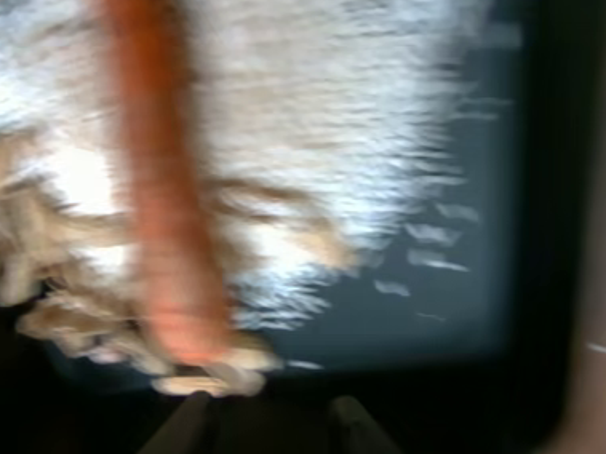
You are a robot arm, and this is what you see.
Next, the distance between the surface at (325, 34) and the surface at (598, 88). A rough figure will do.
7 centimetres.
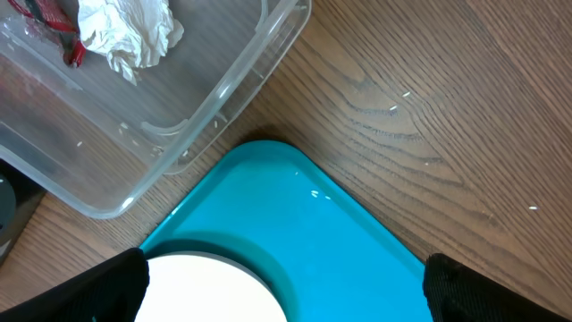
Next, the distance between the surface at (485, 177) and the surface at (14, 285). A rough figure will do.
48 centimetres.
